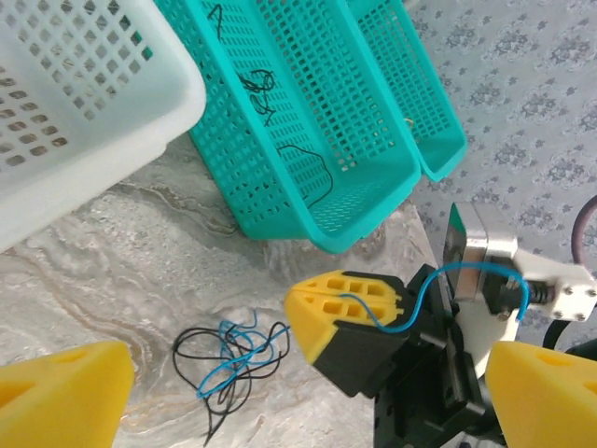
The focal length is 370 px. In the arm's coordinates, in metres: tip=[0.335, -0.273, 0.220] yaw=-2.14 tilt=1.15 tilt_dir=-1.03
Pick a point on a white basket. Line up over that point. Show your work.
White basket: pixel (103, 86)
Spot straight below the gripper: (70, 398)
Gap right in the image ≈ -0.050 m (as if seen from straight overhead; perspective puts the point's pixel right of the landing spot)
Gap up in the image ≈ 0.186 m
Image right, in the arm's axes = (cos(yaw), sin(yaw)) = (cos(-2.14), sin(-2.14)) = (-0.539, -0.842)
Image up, in the arm's axes = (-sin(yaw), cos(yaw)) = (0.842, -0.539)
Move = gap right · image right + gap up · image up = -0.050 · (-0.539, -0.842) + 0.186 · (0.842, -0.539) = (0.184, -0.058) m
Goal = tip + move = (0.335, -0.273) + (0.184, -0.058) = (0.519, -0.331) m
Distance to move = √(0.184² + (-0.058)²) = 0.193 m
Already lined up (within 0.02 m)? 0.193 ≥ 0.02, so no
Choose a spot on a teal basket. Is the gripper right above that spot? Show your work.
Teal basket: pixel (303, 139)
Spot straight below the gripper: (70, 398)
Gap right in the image ≈ 0.182 m
Gap up in the image ≈ 0.313 m
Image right, in the arm's axes = (cos(yaw), sin(yaw)) = (cos(-2.14), sin(-2.14)) = (-0.539, -0.842)
Image up, in the arm's axes = (-sin(yaw), cos(yaw)) = (0.842, -0.539)
Move = gap right · image right + gap up · image up = 0.182 · (-0.539, -0.842) + 0.313 · (0.842, -0.539) = (0.165, -0.322) m
Goal = tip + move = (0.335, -0.273) + (0.165, -0.322) = (0.500, -0.595) m
Distance to move = √(0.165² + (-0.322)²) = 0.362 m
Lined up (within 0.02 m)? 0.362 ≥ 0.02, so no
